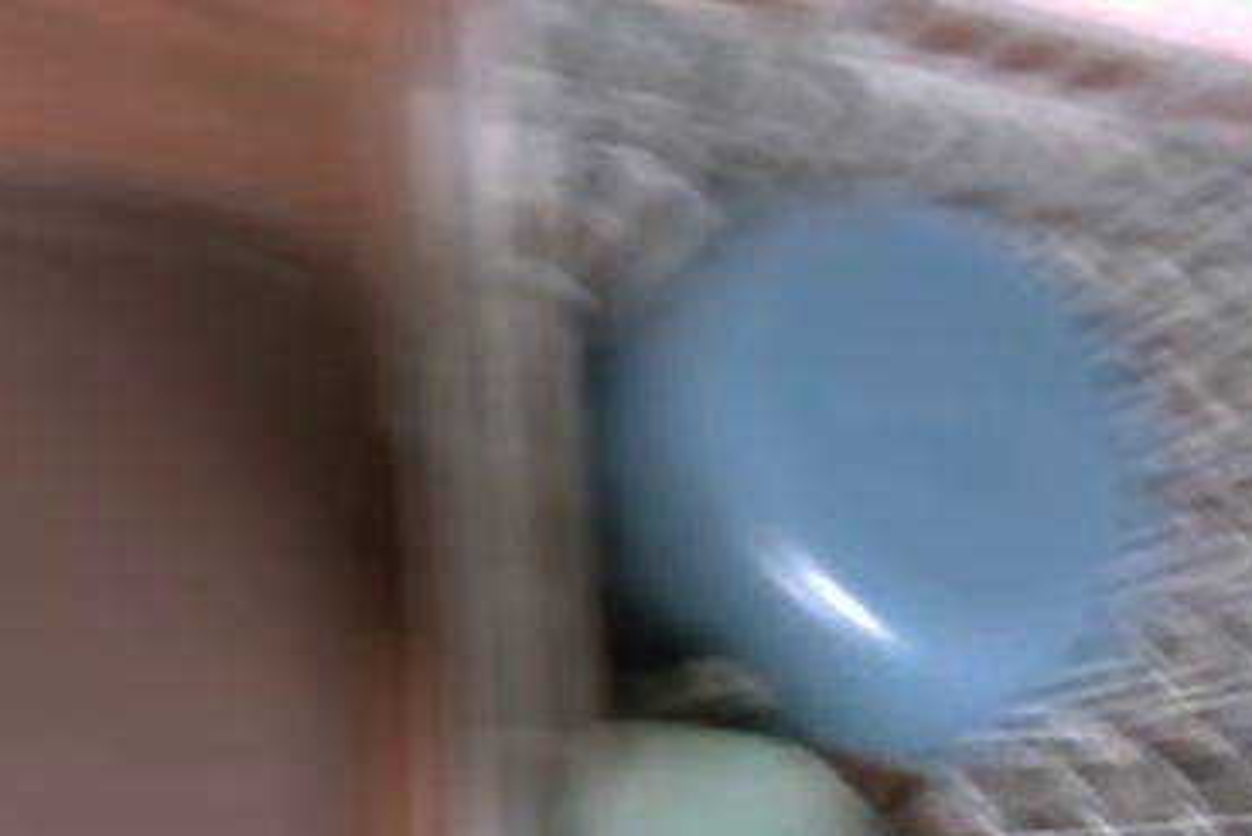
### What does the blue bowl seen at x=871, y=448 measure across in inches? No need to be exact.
I'd estimate 7 inches.

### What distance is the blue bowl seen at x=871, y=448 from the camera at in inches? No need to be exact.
Roughly 13 inches from the viewpoint.

